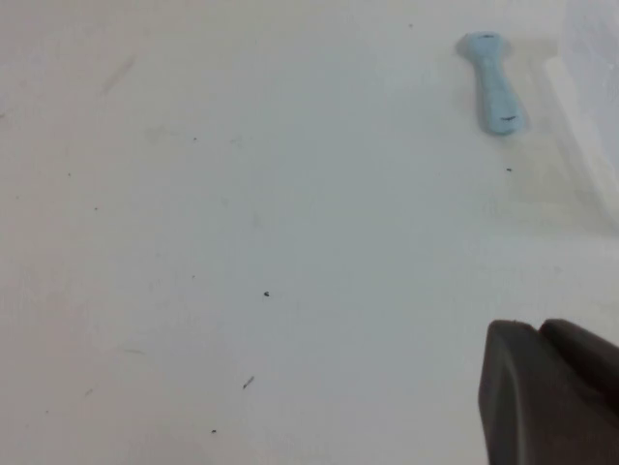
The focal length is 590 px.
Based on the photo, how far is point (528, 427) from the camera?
74mm

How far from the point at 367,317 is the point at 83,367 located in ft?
0.432

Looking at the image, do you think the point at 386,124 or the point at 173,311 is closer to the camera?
the point at 173,311

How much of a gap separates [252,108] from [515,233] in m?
0.214

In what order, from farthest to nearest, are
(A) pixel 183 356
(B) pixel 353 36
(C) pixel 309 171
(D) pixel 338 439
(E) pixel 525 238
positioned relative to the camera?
(B) pixel 353 36 > (C) pixel 309 171 > (E) pixel 525 238 > (A) pixel 183 356 > (D) pixel 338 439

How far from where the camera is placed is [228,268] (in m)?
0.310

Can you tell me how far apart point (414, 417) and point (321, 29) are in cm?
39.4

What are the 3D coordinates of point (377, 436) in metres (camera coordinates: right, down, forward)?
(0.026, 0.078, 0.234)

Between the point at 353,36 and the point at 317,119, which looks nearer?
the point at 317,119

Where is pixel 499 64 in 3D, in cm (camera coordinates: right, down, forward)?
(14.4, -13.3, 45.4)

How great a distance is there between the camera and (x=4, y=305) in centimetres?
30.0

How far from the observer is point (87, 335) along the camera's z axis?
0.282 metres

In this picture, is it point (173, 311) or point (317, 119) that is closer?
point (173, 311)

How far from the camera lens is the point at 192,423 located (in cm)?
24.3

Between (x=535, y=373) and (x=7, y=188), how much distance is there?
1.210 ft

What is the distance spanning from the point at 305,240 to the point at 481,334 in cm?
10.6

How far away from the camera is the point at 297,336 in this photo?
0.274 meters

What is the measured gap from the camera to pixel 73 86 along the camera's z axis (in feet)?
1.554

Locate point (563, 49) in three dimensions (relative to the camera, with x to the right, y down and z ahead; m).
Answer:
(0.196, -0.146, 0.461)

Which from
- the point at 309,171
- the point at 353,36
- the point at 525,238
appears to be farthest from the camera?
the point at 353,36

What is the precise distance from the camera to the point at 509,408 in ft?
0.311

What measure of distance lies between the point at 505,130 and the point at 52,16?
0.453 m

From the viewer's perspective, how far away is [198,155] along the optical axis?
1.285ft
